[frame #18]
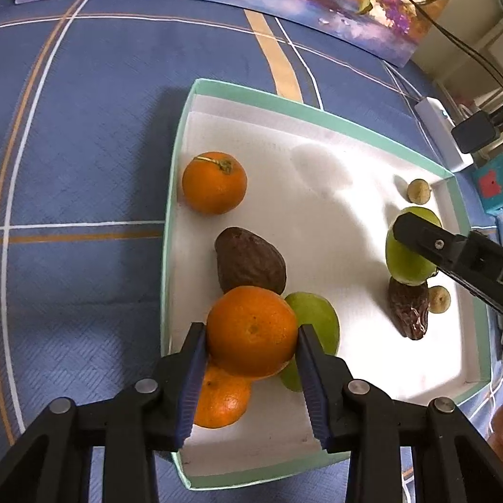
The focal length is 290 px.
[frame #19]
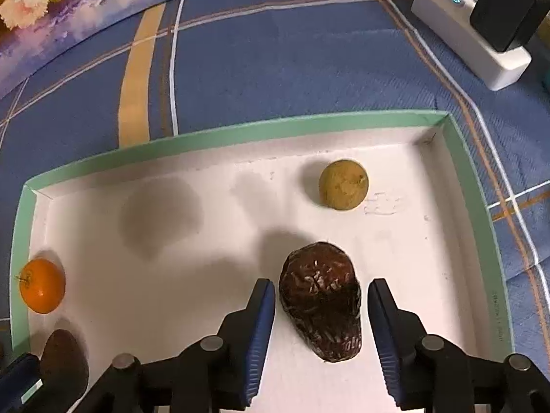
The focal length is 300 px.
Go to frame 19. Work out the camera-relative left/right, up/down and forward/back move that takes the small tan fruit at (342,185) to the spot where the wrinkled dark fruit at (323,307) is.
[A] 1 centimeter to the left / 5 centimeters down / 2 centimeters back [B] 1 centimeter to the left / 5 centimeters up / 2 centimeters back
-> A
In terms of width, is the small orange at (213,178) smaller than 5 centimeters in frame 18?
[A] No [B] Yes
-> B
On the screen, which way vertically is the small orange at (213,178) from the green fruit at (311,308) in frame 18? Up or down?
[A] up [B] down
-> A
